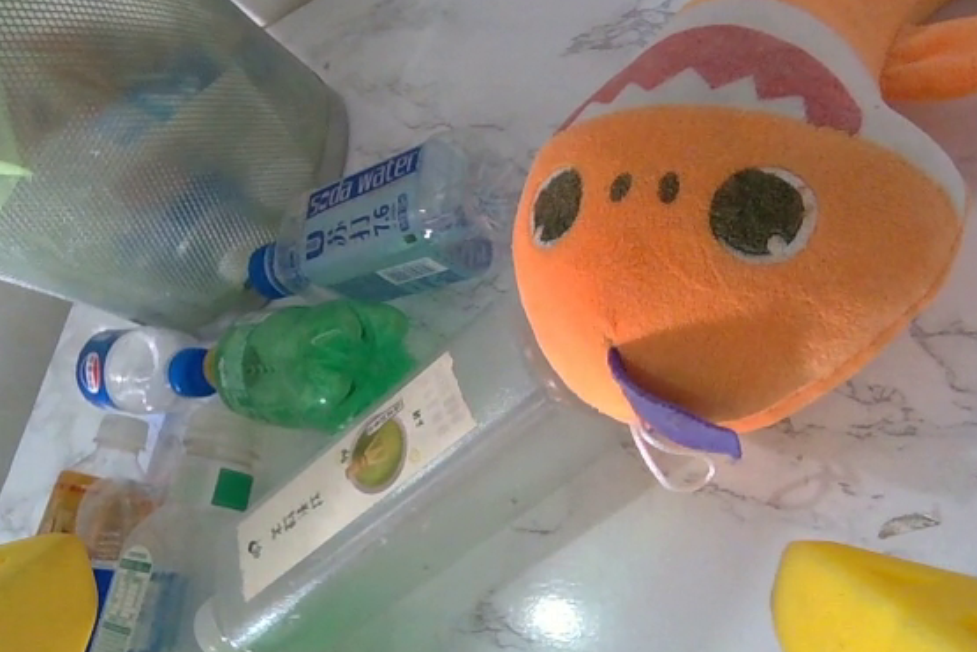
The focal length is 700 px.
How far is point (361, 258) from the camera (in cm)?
31.7
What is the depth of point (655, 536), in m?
0.23
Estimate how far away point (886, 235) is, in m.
0.16
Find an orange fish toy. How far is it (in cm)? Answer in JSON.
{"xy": [729, 214], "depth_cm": 16.4}
